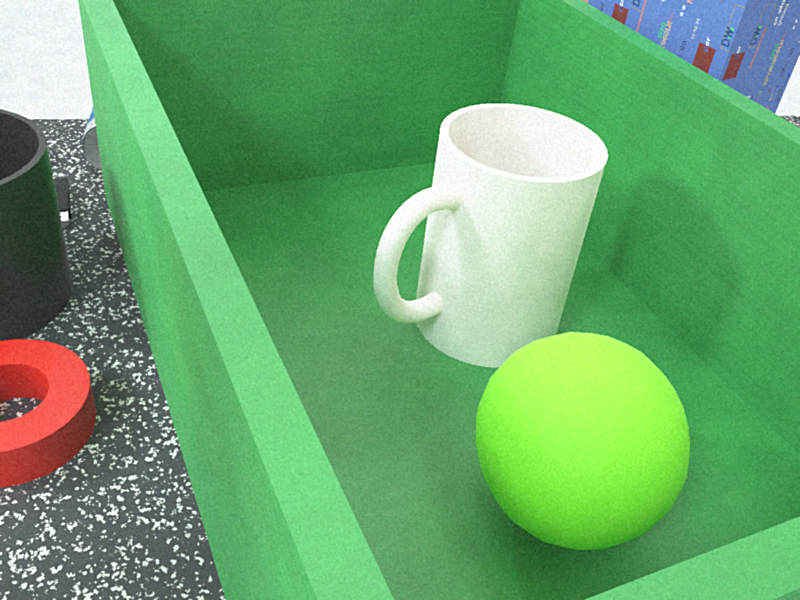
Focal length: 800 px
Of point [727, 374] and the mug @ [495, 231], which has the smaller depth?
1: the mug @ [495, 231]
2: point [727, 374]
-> 1
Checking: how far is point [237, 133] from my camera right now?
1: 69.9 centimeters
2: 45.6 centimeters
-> 2
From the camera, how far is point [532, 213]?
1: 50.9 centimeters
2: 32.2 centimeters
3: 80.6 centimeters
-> 2
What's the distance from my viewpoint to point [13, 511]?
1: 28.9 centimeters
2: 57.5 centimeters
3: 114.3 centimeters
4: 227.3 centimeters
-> 1
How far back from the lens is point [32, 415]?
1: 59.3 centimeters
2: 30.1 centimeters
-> 2
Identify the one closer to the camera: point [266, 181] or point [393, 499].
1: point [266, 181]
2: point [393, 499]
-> 2
